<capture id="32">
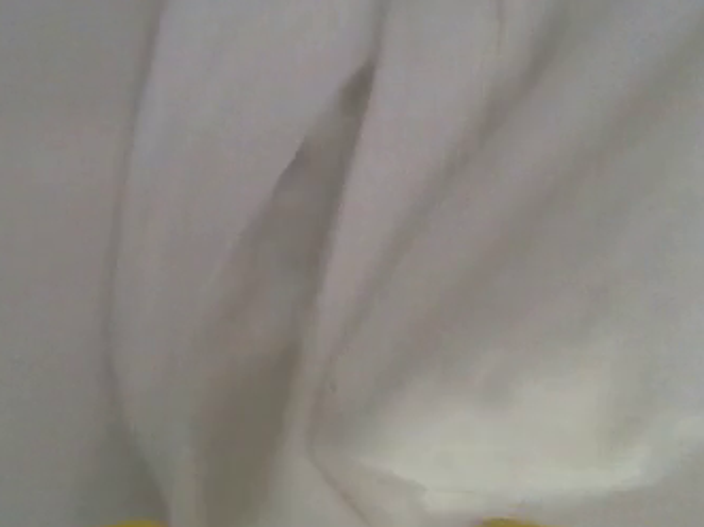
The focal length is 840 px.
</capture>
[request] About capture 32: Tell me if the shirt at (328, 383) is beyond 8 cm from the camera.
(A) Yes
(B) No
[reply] A
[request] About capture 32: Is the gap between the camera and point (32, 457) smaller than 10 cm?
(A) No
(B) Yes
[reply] A
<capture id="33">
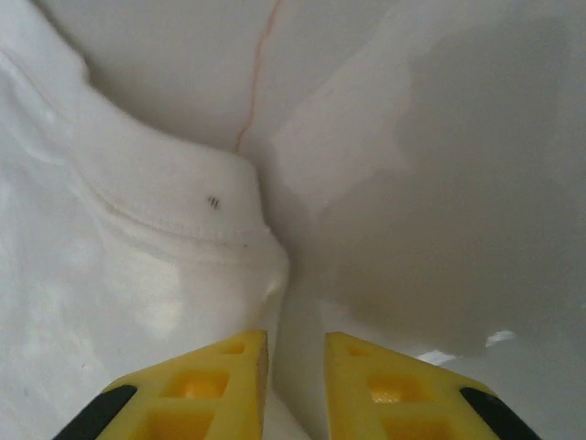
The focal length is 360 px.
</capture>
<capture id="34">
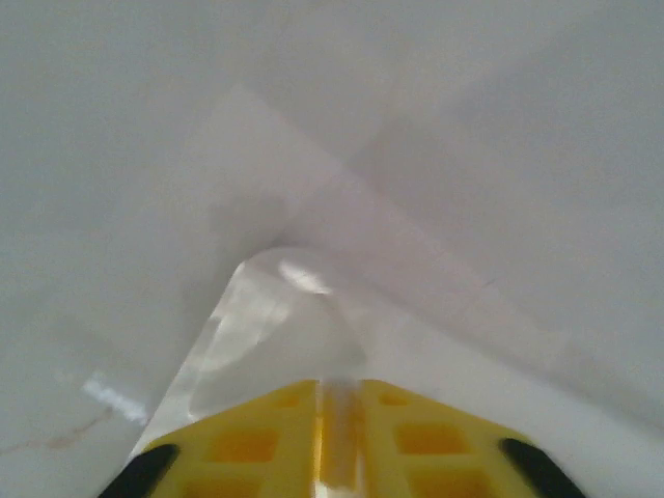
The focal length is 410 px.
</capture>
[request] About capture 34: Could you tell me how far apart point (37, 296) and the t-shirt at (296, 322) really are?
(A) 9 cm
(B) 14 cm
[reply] A
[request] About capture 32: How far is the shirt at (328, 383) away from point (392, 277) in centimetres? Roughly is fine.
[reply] 3 cm
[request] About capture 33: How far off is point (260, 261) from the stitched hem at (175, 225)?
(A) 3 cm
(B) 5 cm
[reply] A
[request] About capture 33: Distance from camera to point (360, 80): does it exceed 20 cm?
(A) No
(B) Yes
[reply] A
